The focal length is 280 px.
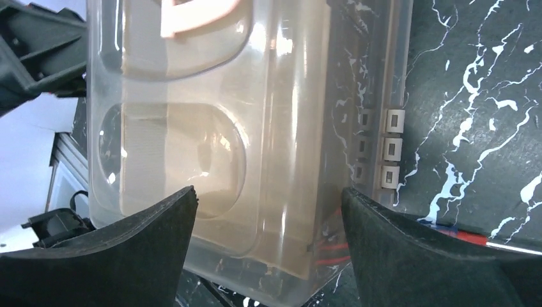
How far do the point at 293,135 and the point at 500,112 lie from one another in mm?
236

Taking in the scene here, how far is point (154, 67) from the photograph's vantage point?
6.86 inches

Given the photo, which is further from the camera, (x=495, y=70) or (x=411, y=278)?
(x=495, y=70)

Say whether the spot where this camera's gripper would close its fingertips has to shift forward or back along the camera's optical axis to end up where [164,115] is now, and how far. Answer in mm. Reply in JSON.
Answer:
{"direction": "forward", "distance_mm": 26}

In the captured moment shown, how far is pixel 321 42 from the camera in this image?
12.0 centimetres

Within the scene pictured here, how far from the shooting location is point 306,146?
0.401 ft

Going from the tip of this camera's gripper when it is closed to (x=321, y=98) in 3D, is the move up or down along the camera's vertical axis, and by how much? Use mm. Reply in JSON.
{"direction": "up", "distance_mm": 43}

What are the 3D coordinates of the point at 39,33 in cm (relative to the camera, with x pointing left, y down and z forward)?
(19.2, -10.1, 22.6)

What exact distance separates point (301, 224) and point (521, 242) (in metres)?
0.246

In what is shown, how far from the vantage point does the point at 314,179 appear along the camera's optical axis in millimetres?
125

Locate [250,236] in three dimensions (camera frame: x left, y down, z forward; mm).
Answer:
(11, 41, 141)

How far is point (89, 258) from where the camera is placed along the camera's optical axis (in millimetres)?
62

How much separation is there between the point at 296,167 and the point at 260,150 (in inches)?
0.81

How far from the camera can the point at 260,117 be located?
0.436 feet

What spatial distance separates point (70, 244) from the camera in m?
0.074

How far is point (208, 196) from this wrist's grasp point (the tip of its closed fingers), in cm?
3.0

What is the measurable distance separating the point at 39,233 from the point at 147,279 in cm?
47.3

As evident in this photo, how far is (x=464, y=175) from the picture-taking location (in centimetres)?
26.5

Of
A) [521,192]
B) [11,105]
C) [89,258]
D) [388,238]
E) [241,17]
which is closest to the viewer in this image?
[89,258]

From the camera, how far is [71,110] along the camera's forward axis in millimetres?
646

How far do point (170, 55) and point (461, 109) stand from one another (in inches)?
10.33

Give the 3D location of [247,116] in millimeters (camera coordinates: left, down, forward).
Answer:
(12, -20, 139)

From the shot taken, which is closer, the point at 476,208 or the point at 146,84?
the point at 146,84

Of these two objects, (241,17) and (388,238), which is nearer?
(388,238)

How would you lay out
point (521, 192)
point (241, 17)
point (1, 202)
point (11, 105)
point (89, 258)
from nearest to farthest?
1. point (89, 258)
2. point (241, 17)
3. point (521, 192)
4. point (11, 105)
5. point (1, 202)

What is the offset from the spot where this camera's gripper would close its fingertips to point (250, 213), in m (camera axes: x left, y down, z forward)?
(0.003, 0.011, -0.009)

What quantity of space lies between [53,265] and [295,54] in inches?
4.30
